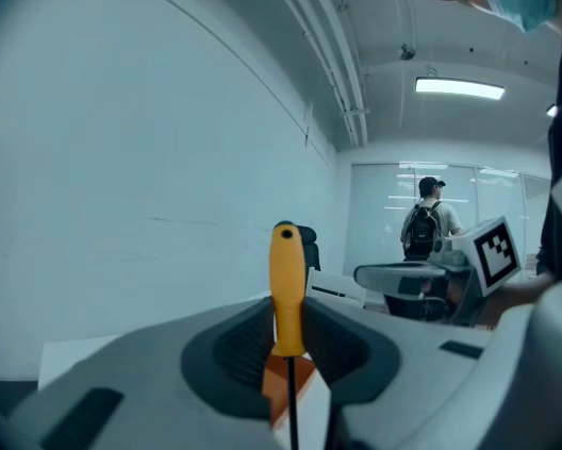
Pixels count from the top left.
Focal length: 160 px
> How far away from the viewer does the point at [175, 143] sit? [feet] A rough figure will do. Reply in plain English.
The depth at the point at [175, 143] is 2 ft.
> Please report the distance between the lens and the point at [312, 134]. [feet] A rough figure will do. Reply in plain English.
The depth at the point at [312, 134] is 6 ft.
> Let me check the distance from the point at [160, 157] to the point at [369, 106]. [feet] A rough figure will do. Reply in plain English.
In the real scene, the point at [160, 157] and the point at [369, 106] are separated by 11 ft, point to point.
> What's farther from the viewpoint: the point at [150, 283] or the point at [369, 106]? Reply in plain English.
Given the point at [150, 283] and the point at [369, 106], the farther one from the lens is the point at [369, 106].
> If I'm looking through this camera, how far away is the point at [160, 157]? [feet] A rough figure will do. Reply in plain English.
The picture puts the point at [160, 157] at a depth of 2 ft.
> how about the point at [380, 106], is it farther than 3.1 ft from the camera
(yes/no)
Yes.
> Say the depth of the point at [387, 113]. [feet] A rough figure will do. Reply in plain English.
The point at [387, 113] sits 7 ft from the camera.
